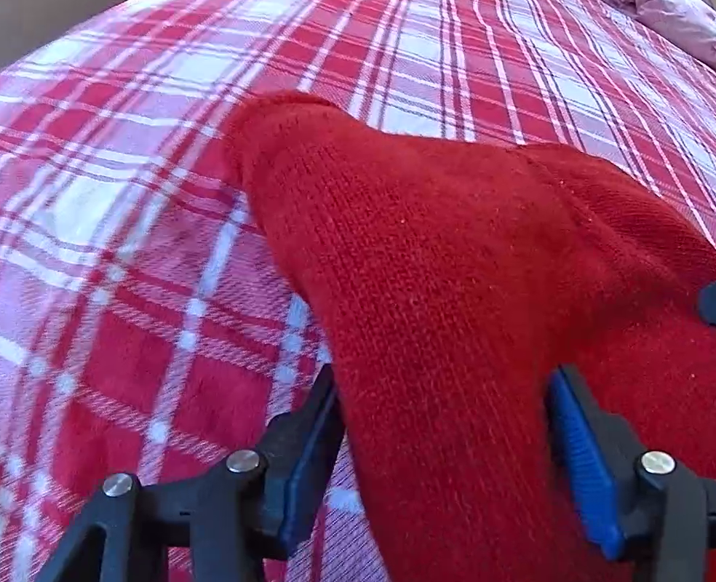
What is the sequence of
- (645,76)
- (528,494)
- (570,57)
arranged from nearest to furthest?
(528,494), (570,57), (645,76)

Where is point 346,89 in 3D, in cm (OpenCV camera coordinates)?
(-1.2, -14.0, 29.4)

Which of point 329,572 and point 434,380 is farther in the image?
point 329,572

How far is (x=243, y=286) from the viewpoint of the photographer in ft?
0.568

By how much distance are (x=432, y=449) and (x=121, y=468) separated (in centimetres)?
10.0

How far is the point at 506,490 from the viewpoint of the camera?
0.270 ft

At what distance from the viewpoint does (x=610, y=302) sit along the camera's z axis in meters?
0.131

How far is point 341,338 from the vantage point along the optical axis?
0.104 metres

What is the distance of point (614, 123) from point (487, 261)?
348 mm

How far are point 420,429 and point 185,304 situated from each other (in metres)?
0.109

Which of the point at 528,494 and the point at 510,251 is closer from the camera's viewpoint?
the point at 528,494

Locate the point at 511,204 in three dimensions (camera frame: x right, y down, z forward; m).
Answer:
(0.048, -0.027, 0.134)

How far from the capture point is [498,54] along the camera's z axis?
40.5cm

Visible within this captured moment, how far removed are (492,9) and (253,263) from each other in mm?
663

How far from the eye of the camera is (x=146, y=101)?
244 mm

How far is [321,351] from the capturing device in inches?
6.37

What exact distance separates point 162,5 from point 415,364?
1.509 feet

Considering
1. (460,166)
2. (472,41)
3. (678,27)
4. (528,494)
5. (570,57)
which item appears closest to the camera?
(528,494)

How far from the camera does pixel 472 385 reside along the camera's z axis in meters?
0.092

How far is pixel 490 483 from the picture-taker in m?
0.083

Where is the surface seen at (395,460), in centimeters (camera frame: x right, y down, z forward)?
(0.7, 3.6, 9.0)

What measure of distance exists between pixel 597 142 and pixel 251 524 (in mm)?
366
